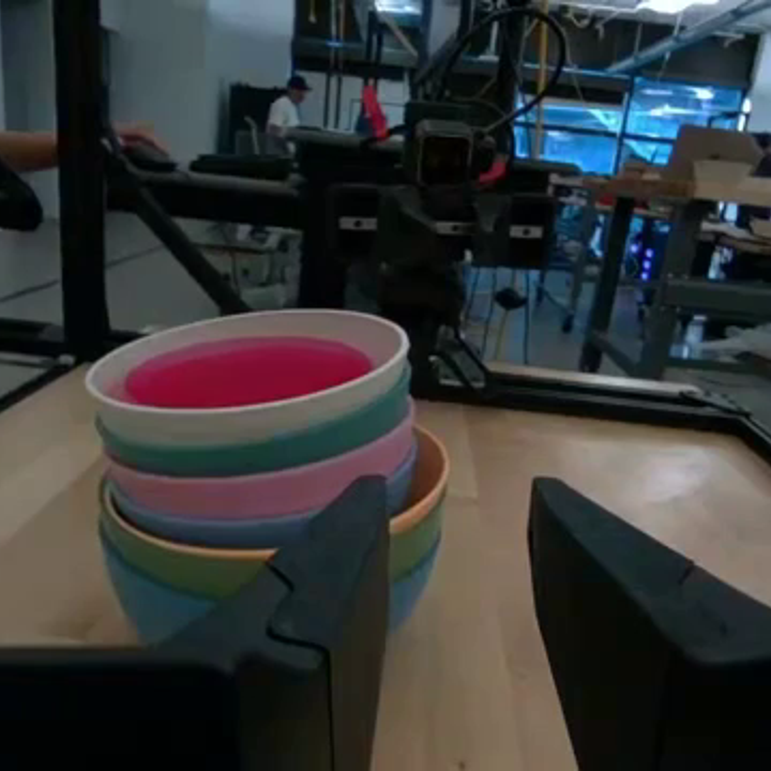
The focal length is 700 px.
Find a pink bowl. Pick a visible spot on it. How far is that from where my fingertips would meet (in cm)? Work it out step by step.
Where the fingertips would meet: at (448, 508), depth ≈ 10.9 cm
Pink bowl: at (279, 493), depth ≈ 28.0 cm
Forward = object depth − fingertip depth = 28.0 − 10.9 = 17.1 cm
Right of the fingertips ≈ -5.2 cm
Down from the fingertips ≈ 2.3 cm
Straight-line distance = √(forward² + right² + down²) = √(17.1² + (-5.2)² + 2.3²) = 18.0 cm
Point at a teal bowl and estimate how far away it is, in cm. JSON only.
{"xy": [165, 609], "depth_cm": 29.1}
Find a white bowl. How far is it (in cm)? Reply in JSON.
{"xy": [159, 427], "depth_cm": 26.8}
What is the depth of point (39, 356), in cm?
78.6
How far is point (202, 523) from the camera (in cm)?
28.2
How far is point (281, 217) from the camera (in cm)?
108.9
